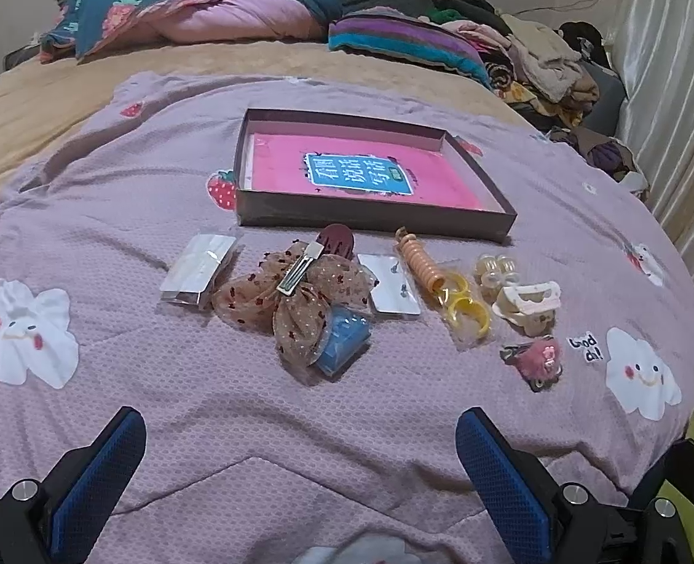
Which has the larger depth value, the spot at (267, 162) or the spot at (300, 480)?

spot at (267, 162)

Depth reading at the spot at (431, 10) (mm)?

1713

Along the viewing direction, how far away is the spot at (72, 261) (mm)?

265

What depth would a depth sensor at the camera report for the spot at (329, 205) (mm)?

347

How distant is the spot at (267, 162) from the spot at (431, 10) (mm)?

1983

